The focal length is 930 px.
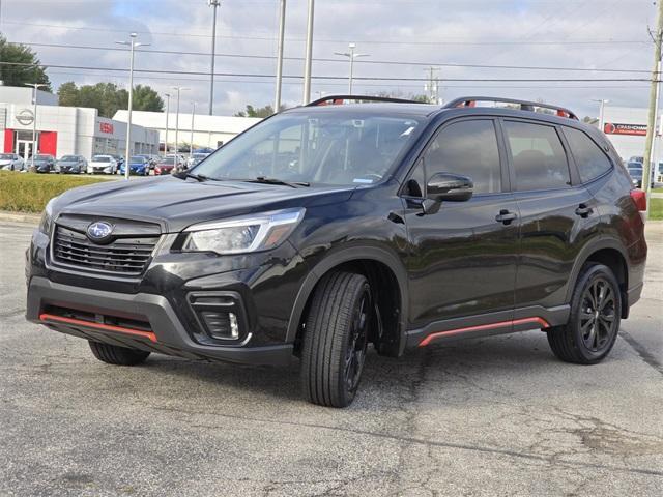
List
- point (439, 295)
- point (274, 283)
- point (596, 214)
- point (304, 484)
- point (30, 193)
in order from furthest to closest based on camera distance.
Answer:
point (30, 193), point (596, 214), point (439, 295), point (274, 283), point (304, 484)

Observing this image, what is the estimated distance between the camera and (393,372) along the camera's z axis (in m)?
6.50

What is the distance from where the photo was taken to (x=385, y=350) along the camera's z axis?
18.8 feet

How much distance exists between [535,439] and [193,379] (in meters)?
2.15

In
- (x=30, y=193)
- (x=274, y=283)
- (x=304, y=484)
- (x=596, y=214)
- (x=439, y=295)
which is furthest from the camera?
(x=30, y=193)

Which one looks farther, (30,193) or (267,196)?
(30,193)

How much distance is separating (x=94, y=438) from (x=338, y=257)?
5.21 ft

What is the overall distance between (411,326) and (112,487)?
2.32m

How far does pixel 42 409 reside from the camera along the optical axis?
501cm

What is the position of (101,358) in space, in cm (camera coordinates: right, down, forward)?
(-153, 73, 621)

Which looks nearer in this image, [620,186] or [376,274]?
[376,274]

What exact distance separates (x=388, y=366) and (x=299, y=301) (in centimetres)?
191

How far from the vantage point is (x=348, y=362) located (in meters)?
5.30

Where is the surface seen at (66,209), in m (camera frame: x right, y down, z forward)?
(-1.48, -0.22, 5.22)

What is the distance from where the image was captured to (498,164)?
6434 mm

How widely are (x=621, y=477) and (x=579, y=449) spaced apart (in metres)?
0.45

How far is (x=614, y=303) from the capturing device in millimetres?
7398

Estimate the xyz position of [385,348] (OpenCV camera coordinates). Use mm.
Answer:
(333, 612, 5715)

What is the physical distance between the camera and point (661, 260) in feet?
55.8

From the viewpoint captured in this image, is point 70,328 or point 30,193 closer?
point 70,328

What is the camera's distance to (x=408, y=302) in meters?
5.60

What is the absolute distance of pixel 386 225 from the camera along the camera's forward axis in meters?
5.43

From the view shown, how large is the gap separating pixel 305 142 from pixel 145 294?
1.85 meters
